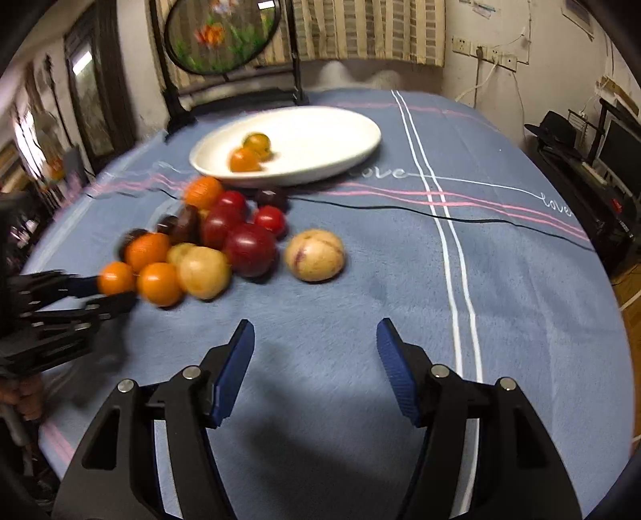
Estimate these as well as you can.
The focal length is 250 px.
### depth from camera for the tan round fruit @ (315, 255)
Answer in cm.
Approximately 15.5 cm.

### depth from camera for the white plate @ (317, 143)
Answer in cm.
Approximately 32.0 cm.

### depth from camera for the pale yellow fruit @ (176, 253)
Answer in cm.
Approximately 17.5 cm.

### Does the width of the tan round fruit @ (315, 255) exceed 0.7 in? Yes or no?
Yes.

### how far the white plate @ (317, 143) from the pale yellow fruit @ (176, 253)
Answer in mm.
Approximately 244 mm.

